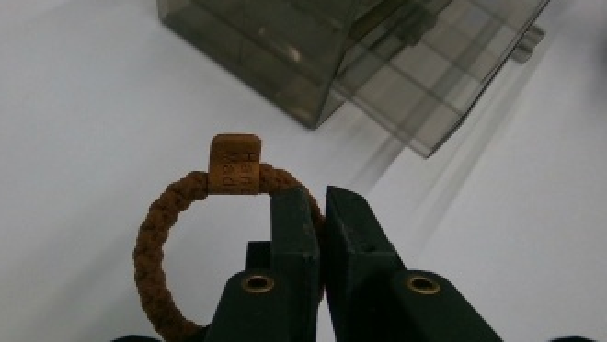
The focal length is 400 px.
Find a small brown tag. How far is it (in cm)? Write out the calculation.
Pixel: (234, 151)
Opposite edges: (210, 164), (258, 164)
Size in pixels = 258 - 210 = 48 px
Physical size ≈ 1.2 cm
Depth = focal length · physical size / size in pixels = 400 · 1.2 / 48 = 10.0 cm
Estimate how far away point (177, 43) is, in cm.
26.3
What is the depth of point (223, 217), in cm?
20.7
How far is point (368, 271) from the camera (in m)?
0.078
